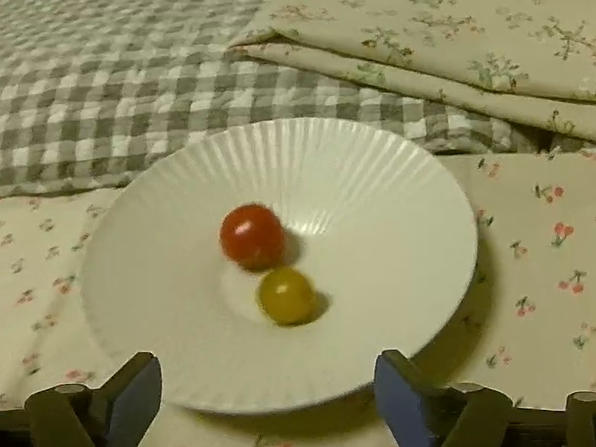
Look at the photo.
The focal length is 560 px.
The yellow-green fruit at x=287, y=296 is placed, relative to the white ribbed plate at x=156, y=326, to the right in this shot.
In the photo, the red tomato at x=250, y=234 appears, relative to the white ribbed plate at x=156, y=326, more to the right.
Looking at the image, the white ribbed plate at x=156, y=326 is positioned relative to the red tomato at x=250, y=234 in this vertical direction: down.
